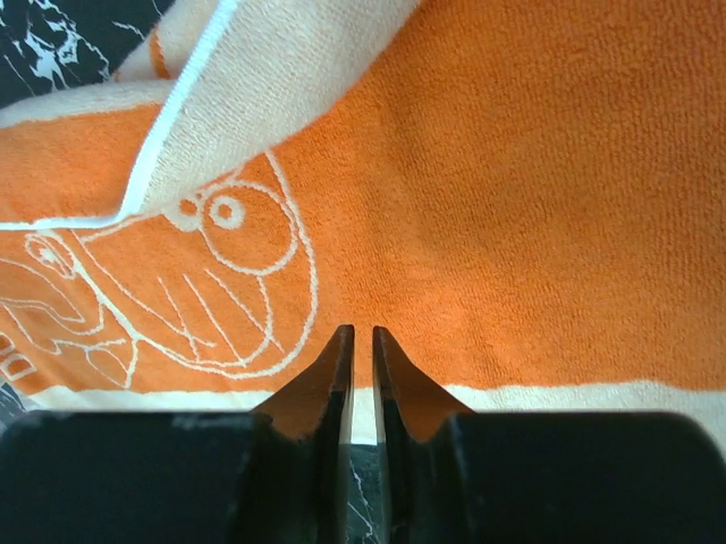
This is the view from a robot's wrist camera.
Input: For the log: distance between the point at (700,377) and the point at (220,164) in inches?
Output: 7.2 inches
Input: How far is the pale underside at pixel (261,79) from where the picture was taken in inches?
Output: 4.8 inches
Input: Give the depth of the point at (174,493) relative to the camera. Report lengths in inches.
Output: 1.2 inches
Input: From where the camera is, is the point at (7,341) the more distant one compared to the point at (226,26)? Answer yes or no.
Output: Yes
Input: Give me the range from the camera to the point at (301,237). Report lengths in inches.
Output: 7.6 inches
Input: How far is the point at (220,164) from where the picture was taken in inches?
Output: 5.5 inches
